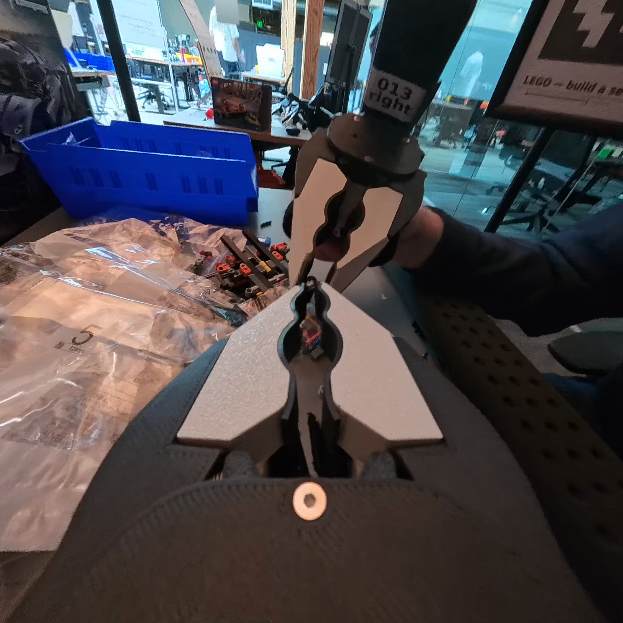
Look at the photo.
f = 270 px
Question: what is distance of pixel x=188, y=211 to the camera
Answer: 43.2 cm.

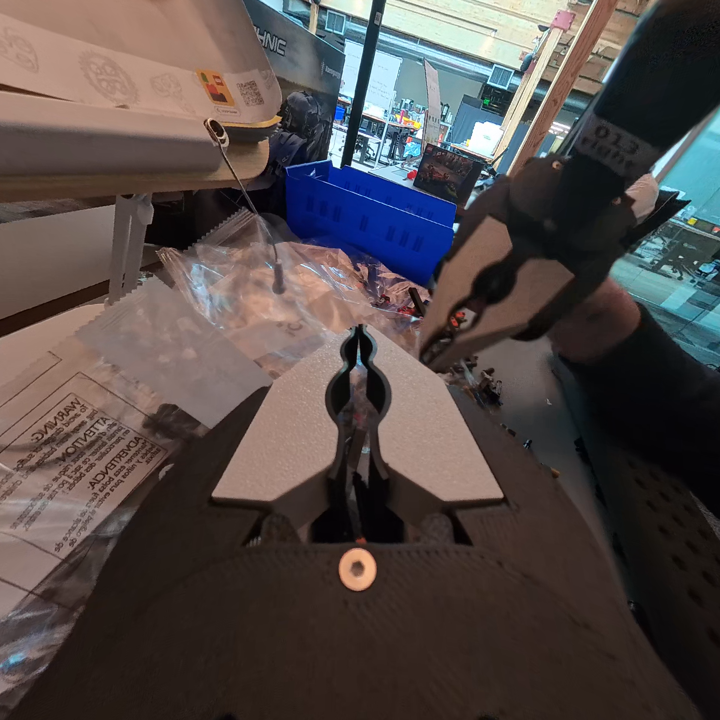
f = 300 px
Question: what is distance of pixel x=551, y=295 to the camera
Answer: 17.3 cm.

